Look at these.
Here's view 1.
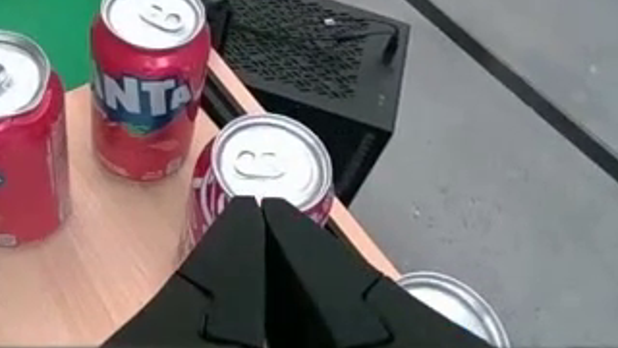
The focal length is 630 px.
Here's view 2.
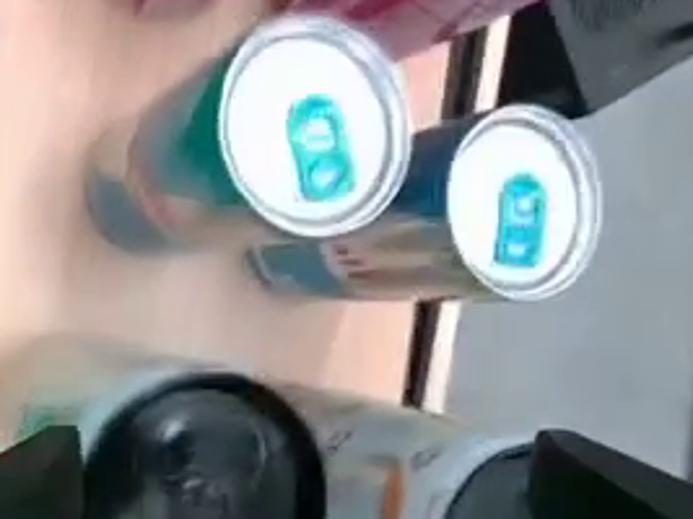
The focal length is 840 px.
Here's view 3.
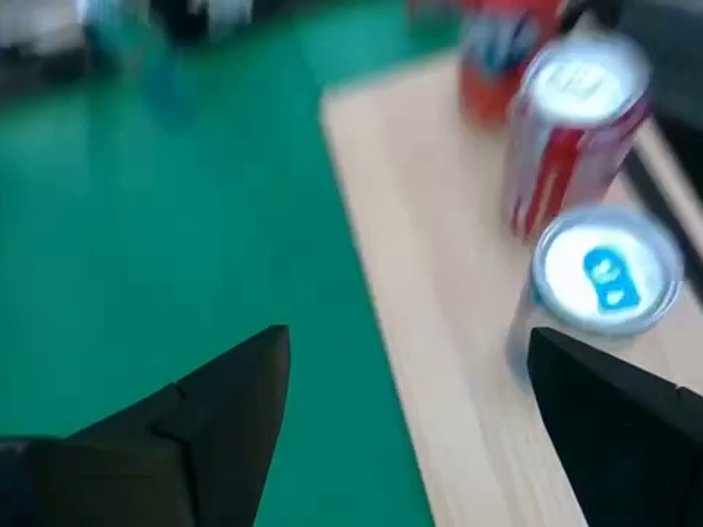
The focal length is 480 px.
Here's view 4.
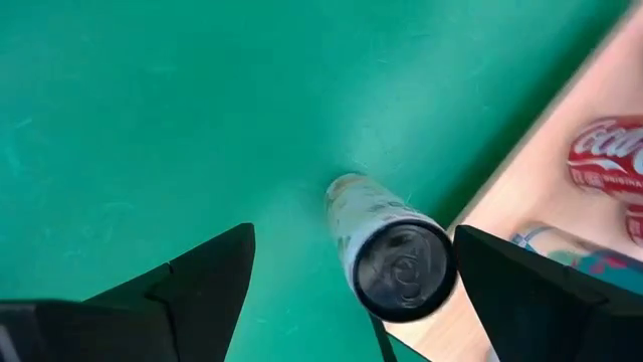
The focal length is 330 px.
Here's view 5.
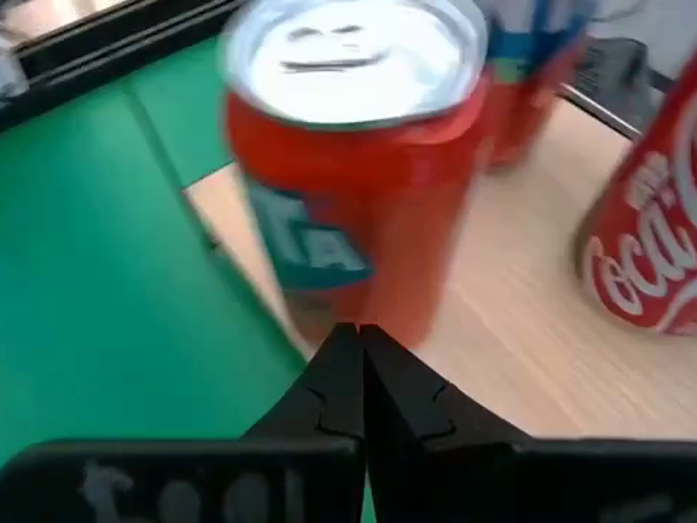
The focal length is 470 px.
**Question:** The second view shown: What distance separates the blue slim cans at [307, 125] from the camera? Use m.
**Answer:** 0.21 m

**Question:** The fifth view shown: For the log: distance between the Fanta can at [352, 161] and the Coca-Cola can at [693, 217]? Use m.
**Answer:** 0.10 m

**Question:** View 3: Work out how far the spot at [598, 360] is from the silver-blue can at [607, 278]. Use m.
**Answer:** 0.11 m

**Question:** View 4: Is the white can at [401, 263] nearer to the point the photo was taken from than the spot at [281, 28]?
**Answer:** yep

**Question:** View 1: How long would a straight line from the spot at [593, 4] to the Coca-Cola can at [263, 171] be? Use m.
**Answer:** 2.24 m

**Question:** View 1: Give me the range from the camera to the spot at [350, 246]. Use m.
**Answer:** 0.44 m

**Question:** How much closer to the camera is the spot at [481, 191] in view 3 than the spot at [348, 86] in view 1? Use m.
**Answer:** 0.59 m

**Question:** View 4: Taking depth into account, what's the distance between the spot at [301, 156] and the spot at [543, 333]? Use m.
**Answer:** 0.24 m

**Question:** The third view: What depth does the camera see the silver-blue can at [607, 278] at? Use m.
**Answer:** 0.18 m

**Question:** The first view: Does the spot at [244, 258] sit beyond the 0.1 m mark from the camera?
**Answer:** nope

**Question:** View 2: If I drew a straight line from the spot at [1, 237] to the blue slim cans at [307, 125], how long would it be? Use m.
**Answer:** 0.14 m

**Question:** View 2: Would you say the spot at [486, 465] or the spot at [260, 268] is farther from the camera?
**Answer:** the spot at [260, 268]

